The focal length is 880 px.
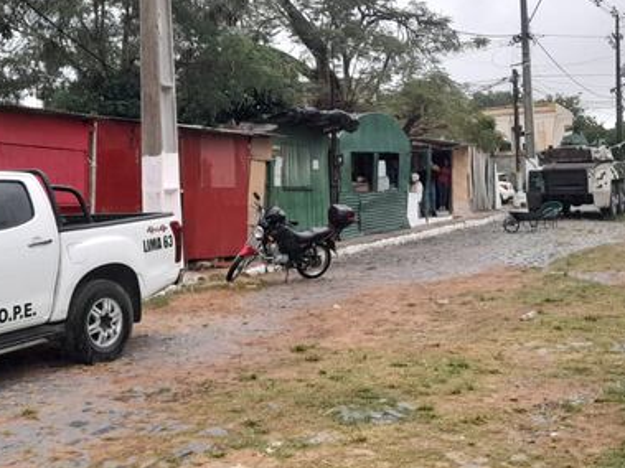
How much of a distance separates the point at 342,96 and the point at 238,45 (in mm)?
11255

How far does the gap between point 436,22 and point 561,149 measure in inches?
271

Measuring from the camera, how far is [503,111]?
65.9 metres

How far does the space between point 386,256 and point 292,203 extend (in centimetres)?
285

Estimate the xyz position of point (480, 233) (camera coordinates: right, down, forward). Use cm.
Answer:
(432, -5, 2275)

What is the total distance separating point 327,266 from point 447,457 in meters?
9.01

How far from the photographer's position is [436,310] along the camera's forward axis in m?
9.93

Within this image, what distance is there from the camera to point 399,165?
2496 cm

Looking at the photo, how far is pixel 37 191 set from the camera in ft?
24.1

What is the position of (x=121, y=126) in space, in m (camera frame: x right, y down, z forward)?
(-3.04, -1.72, 13.78)

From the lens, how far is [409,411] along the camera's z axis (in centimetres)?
580

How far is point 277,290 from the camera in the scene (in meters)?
12.4

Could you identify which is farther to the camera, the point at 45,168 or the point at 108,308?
the point at 45,168

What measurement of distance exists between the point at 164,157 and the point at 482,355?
579 centimetres

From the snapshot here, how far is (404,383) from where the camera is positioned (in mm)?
6545

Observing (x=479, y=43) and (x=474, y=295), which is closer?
(x=474, y=295)

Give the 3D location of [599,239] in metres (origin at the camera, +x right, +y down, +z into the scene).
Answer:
(5.92, 0.10, 18.31)

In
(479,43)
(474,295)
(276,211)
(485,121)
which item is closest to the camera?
(474,295)

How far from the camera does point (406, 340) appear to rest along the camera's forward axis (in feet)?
27.1

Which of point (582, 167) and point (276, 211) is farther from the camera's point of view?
point (582, 167)

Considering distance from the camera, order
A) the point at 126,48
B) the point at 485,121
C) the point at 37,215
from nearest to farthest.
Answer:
1. the point at 37,215
2. the point at 126,48
3. the point at 485,121

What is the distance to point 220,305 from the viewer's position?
11070mm

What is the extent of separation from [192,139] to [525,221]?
428 inches
